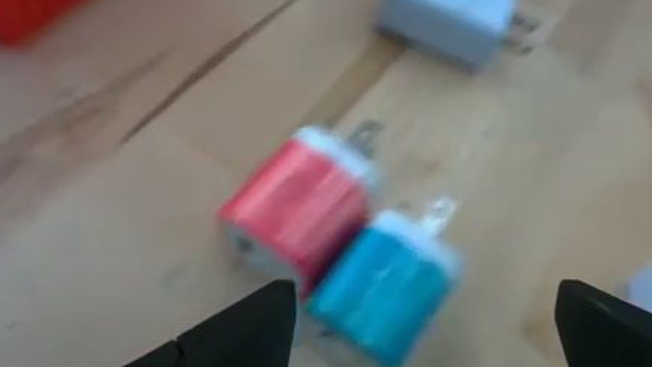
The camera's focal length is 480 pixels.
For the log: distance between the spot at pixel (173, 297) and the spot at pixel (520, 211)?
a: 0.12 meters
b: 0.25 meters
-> a
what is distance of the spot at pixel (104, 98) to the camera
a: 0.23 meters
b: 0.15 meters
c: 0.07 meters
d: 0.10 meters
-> b
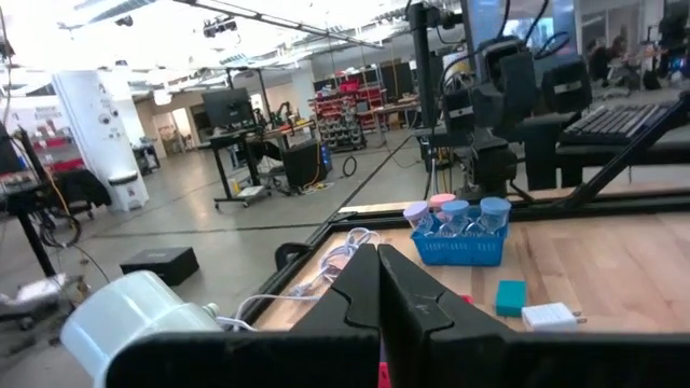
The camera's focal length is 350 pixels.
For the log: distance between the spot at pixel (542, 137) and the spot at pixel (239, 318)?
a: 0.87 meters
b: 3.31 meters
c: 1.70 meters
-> a
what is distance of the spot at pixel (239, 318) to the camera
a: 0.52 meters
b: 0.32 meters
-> a
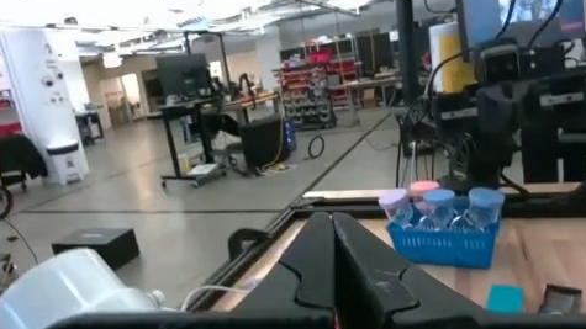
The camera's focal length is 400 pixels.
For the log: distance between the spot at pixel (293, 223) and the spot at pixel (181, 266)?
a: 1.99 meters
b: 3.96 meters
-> a
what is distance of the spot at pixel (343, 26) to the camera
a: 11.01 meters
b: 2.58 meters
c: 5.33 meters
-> c
